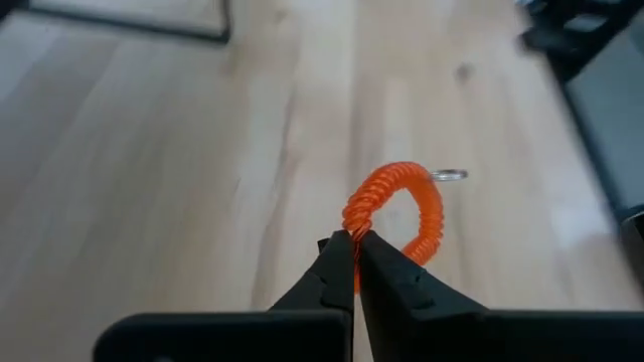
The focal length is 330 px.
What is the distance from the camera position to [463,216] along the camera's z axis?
22.1 centimetres

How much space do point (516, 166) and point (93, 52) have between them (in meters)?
0.35

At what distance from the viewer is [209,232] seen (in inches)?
7.65

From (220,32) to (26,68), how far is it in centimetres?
14.7

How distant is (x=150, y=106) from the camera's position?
0.784ft

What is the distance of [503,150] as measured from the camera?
0.847 ft

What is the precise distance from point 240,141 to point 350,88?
0.337 ft

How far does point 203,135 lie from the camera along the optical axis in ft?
0.76

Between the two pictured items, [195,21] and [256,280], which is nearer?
[256,280]

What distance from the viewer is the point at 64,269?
0.17 metres

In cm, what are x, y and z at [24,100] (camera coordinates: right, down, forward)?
(-21.1, -5.9, 22.7)

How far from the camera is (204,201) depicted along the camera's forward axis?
0.673 ft

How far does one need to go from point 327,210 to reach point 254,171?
5.7 cm

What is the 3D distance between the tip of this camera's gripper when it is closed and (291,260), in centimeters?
9.3

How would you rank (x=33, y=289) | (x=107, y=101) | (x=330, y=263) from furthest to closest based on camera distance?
(x=107, y=101), (x=33, y=289), (x=330, y=263)

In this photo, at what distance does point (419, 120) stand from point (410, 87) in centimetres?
3.7

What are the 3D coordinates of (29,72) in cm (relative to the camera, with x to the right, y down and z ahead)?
(-22.0, -8.3, 24.0)

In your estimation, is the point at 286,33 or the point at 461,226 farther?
the point at 286,33

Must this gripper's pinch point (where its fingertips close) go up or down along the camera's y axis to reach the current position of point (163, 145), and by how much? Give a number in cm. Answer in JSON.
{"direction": "up", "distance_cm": 4.6}

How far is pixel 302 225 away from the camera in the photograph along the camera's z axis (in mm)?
206

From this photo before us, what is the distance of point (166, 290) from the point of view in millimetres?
174

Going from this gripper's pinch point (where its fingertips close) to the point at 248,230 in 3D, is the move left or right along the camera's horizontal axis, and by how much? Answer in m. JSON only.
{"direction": "left", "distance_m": 0.057}

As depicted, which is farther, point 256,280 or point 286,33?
point 286,33

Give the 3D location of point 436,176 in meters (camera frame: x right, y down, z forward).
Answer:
(0.075, -0.005, 0.221)

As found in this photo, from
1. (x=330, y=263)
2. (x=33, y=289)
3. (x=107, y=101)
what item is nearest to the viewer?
(x=330, y=263)

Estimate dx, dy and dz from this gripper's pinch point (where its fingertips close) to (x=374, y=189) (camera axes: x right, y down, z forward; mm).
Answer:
(7, -17, 4)

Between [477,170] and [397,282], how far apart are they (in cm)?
20.4
